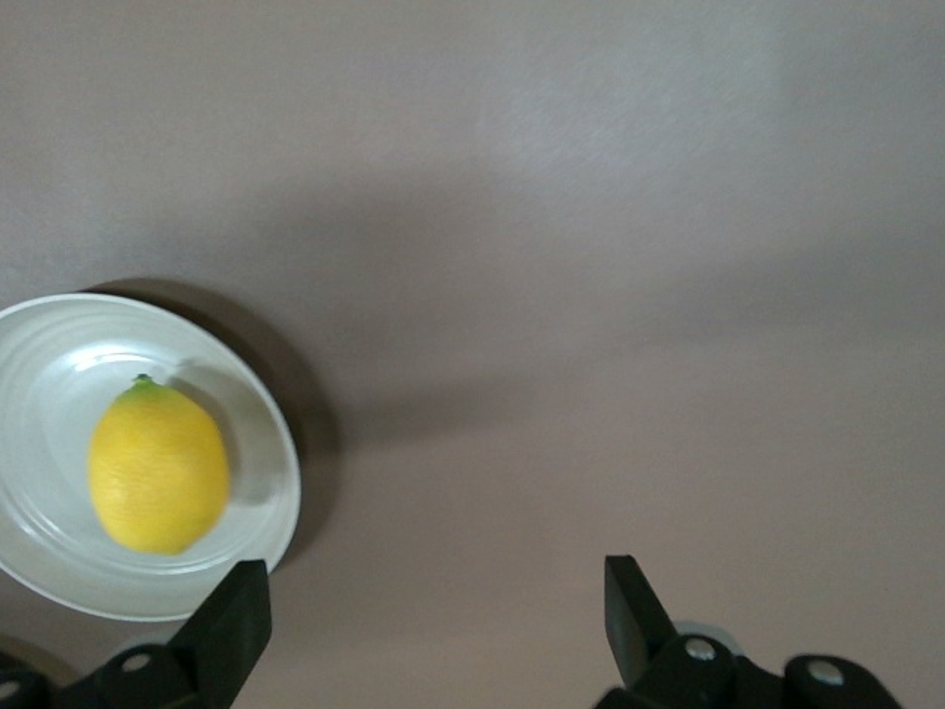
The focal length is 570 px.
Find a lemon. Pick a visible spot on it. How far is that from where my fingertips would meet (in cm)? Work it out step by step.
Where the fingertips would meet: pixel (438, 565), depth ≈ 16.4 cm
Lemon: pixel (158, 466), depth ≈ 26.7 cm
Ahead = object depth − fingertip depth = 26.7 − 16.4 = 10.3 cm
Right of the fingertips ≈ -13.9 cm
Down from the fingertips ≈ -0.8 cm
Distance = √(ahead² + right² + down²) = √(10.3² + (-13.9)² + (-0.8)²) = 17.3 cm
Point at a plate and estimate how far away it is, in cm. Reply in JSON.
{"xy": [61, 355], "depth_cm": 29.5}
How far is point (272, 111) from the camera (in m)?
0.271
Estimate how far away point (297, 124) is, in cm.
27.3
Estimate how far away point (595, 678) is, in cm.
37.7
